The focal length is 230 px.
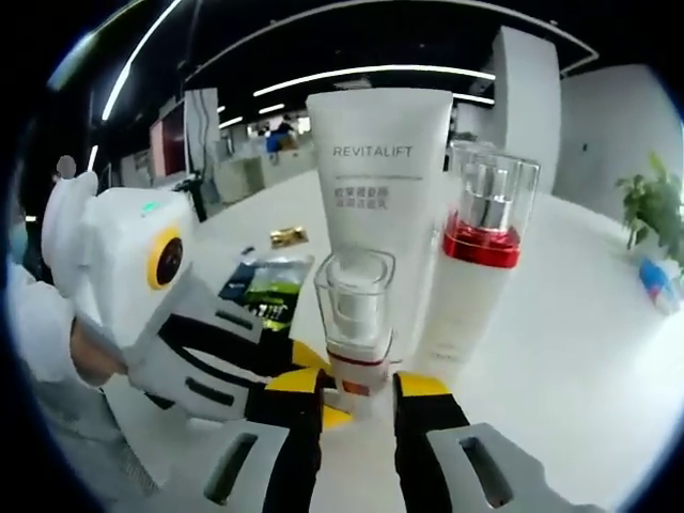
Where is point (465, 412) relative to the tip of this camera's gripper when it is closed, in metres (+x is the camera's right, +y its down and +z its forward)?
(0.072, 0.056, 0.004)

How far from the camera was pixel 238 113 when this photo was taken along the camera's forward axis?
144.97 inches

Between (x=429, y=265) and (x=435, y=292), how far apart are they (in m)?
0.014

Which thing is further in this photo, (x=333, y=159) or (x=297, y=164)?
(x=297, y=164)

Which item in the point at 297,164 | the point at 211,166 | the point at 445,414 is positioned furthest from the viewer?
the point at 211,166

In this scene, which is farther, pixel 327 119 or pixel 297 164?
pixel 297 164

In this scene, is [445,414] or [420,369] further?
[420,369]

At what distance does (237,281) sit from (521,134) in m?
2.969

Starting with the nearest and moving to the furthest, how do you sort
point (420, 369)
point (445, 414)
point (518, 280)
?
point (445, 414)
point (420, 369)
point (518, 280)

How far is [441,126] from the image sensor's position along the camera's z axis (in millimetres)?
71

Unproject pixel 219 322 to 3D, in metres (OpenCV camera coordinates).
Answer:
(-0.084, 0.034, 0.118)

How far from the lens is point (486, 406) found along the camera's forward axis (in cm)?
13.1

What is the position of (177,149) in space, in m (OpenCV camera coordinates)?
(-0.523, -0.345, 0.439)

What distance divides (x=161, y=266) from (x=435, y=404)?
0.120 m

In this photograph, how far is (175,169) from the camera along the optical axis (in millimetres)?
481

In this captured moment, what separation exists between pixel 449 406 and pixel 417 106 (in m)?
0.114

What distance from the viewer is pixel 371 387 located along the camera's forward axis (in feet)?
0.342

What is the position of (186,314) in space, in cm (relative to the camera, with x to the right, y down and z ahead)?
(-9.8, 2.8, 10.2)

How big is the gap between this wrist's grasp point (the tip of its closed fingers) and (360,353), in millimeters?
42

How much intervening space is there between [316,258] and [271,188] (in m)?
0.549

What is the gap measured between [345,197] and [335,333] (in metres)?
0.057

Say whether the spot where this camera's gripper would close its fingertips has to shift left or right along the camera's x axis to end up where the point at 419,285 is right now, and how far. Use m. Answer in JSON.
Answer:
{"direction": "right", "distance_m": 0.020}

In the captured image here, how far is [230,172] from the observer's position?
3.036 meters

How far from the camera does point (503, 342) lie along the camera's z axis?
7.11 inches

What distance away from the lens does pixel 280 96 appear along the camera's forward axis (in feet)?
12.303

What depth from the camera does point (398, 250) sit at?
0.098m

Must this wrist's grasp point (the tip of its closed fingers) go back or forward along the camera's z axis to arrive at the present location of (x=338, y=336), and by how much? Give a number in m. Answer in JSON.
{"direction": "back", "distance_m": 0.040}
